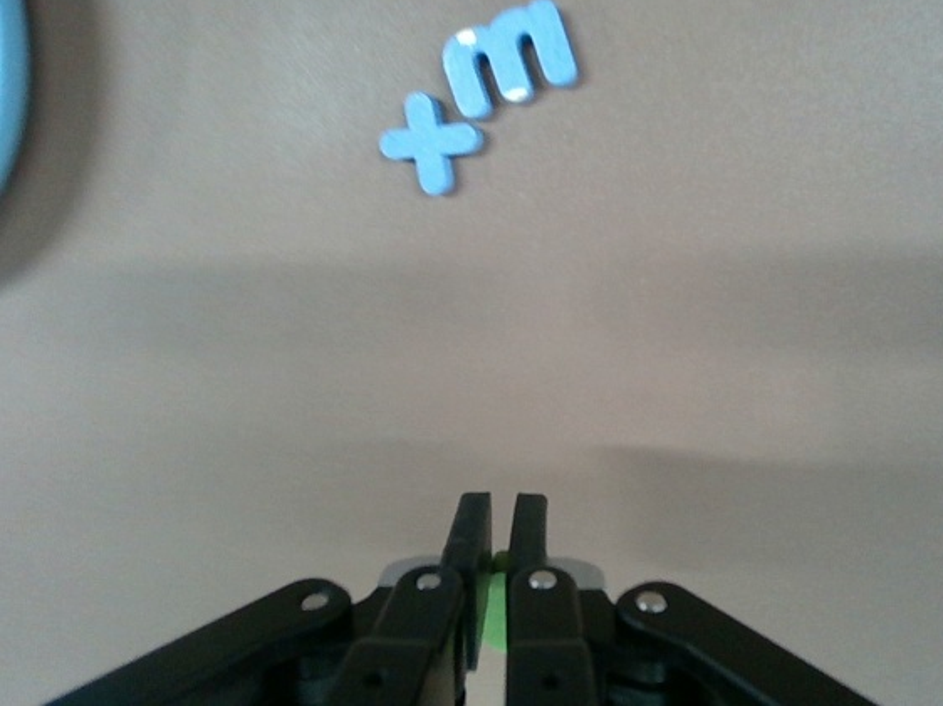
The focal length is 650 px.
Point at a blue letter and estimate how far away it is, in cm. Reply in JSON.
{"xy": [497, 42], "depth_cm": 18.7}
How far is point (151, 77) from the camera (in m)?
0.21
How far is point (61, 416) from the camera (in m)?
0.24
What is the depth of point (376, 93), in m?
0.20
